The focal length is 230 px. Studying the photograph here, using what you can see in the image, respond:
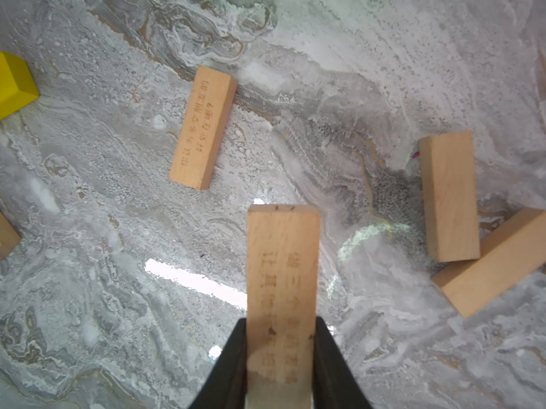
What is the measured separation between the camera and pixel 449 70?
0.147 m

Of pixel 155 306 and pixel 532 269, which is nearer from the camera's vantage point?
pixel 532 269

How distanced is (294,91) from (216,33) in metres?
0.068

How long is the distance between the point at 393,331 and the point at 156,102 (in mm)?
235

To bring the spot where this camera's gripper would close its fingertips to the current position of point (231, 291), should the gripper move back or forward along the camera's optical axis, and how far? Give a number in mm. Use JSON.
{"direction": "forward", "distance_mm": 82}

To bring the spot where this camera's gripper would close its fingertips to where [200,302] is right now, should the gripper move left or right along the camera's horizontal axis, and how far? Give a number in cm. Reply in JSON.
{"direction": "left", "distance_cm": 5.9}

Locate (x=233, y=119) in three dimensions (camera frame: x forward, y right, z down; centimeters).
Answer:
(16.6, -2.8, -5.8)

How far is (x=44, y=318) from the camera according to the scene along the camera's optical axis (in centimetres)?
20.0

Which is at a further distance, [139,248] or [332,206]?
[139,248]

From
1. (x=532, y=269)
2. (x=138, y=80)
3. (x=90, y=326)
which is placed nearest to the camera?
(x=532, y=269)

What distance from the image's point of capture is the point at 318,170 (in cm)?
16.3

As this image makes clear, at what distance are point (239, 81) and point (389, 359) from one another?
218mm

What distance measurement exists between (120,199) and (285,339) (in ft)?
0.548

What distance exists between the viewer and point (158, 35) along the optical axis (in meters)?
0.168

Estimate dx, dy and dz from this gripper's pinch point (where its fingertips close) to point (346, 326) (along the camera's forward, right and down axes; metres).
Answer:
(0.074, 0.052, 0.035)

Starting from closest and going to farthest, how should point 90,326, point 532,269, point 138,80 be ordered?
point 532,269 → point 138,80 → point 90,326

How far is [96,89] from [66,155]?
0.180ft

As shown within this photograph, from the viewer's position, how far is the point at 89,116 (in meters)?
0.180

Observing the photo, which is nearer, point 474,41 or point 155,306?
point 474,41

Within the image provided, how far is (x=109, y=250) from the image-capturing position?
187mm

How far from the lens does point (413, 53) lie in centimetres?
14.9

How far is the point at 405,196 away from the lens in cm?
15.8

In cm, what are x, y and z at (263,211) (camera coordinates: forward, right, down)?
(7.6, -0.3, 0.2)

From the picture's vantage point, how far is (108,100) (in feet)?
0.580

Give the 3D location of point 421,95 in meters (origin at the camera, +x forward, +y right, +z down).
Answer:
(0.151, 0.099, -0.068)

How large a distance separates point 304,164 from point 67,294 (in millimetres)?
220

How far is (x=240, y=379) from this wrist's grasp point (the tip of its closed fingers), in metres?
0.026
